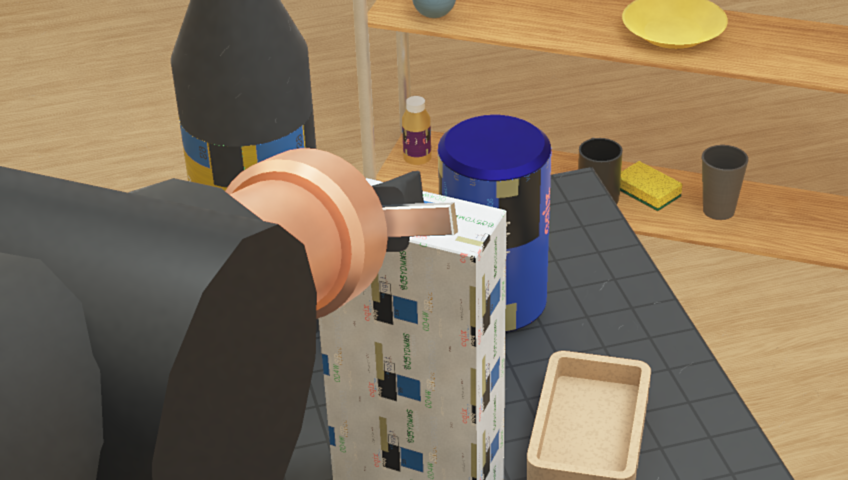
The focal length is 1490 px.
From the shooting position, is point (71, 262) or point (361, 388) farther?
point (361, 388)

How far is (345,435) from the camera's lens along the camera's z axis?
2.545 ft

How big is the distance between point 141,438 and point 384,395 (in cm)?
37.0

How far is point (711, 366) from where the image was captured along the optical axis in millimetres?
886

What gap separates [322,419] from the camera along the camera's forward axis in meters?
0.858

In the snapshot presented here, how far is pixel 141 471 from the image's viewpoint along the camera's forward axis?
0.381 m

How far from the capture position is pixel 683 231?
2.285 metres

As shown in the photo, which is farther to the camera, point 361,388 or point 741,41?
point 741,41

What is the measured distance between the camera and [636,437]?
0.815 meters

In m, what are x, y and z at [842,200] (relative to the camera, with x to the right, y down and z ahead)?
(0.657, -0.062, 2.338)

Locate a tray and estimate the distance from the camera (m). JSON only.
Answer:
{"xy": [589, 419], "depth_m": 0.848}

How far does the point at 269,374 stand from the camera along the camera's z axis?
0.442 meters

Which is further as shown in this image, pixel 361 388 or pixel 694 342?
pixel 694 342

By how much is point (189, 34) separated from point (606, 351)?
0.312 meters

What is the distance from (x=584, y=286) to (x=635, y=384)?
9.8 cm

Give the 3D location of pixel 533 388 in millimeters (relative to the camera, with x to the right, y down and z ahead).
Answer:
(64, 87, 874)

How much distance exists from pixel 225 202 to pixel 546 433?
0.398m

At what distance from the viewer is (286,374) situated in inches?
17.93
